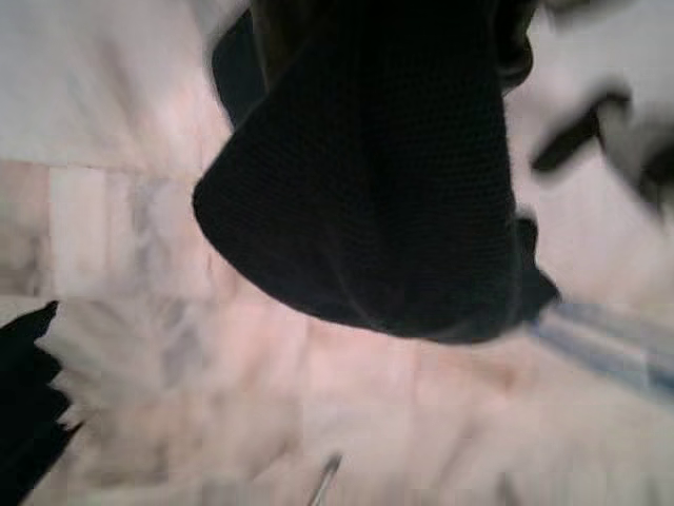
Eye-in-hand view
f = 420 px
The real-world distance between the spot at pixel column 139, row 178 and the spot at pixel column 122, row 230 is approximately five inches.
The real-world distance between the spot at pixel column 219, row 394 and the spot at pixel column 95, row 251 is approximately eighteen inches.
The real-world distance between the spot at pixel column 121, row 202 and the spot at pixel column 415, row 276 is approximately thirty-six inches.
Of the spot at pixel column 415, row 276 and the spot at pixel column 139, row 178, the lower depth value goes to the spot at pixel column 415, row 276.
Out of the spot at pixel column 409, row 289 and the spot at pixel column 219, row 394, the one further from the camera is the spot at pixel column 219, row 394.
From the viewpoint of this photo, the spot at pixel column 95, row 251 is thirty-six inches away.
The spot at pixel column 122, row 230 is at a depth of thirty-five inches.
